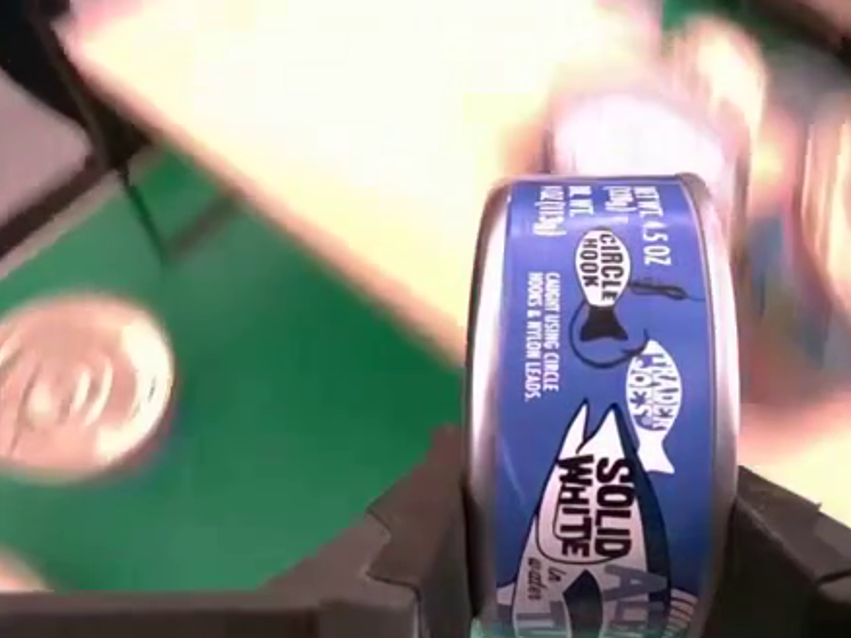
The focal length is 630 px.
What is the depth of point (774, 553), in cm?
6.9
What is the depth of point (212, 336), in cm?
36.2
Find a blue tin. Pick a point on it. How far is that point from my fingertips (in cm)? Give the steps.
Where the fingertips would meet: pixel (575, 461), depth ≈ 10.9 cm
Blue tin: pixel (601, 388), depth ≈ 8.0 cm
Forward = object depth − fingertip depth = 8.0 − 10.9 = -2.9 cm
Right of the fingertips ≈ 0.0 cm
Down from the fingertips ≈ -1.4 cm
Total distance = √(forward² + right² + down²) = √((-2.9)² + 0.0² + (-1.4)²) = 3.2 cm
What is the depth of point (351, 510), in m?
0.34
